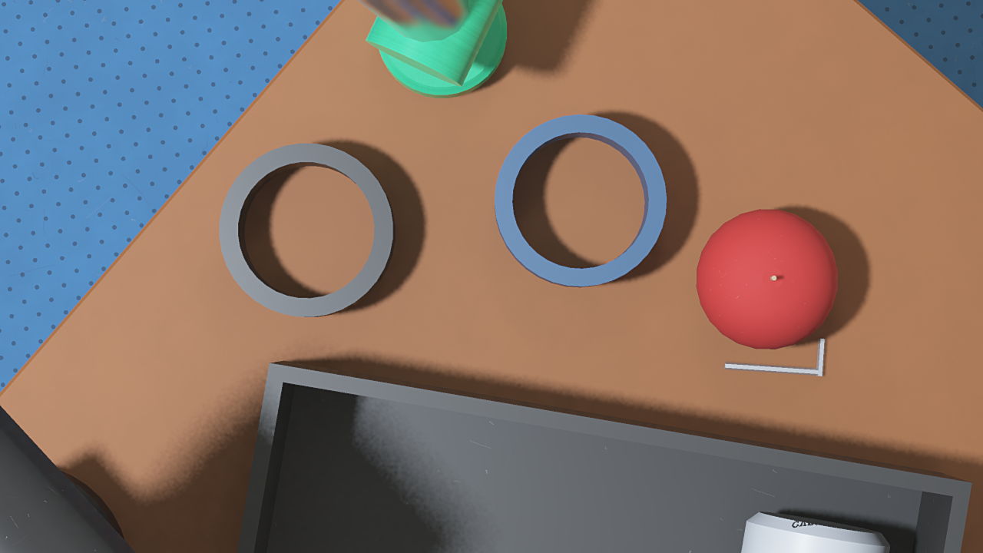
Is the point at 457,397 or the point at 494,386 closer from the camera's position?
the point at 457,397

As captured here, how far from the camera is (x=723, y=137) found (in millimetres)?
1822

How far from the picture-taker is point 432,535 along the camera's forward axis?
1816mm

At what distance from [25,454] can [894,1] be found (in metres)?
1.343

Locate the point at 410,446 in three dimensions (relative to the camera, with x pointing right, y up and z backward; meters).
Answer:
(-0.046, -0.097, -1.816)

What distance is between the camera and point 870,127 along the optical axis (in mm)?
1822

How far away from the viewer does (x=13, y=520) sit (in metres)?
1.403

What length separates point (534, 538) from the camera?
5.957ft

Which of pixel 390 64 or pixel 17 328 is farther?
pixel 17 328

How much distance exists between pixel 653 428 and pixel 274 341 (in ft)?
0.808

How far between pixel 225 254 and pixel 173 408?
0.344 ft

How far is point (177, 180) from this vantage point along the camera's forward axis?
261.6cm

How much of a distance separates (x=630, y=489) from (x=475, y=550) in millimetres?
94

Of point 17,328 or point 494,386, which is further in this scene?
point 17,328

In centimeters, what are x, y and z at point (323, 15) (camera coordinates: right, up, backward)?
(-13.8, 21.4, -261.8)

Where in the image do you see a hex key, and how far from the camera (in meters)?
(783,368), 1.816 meters

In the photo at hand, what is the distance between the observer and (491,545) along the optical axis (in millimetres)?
1816

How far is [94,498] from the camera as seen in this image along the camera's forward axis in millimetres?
1793
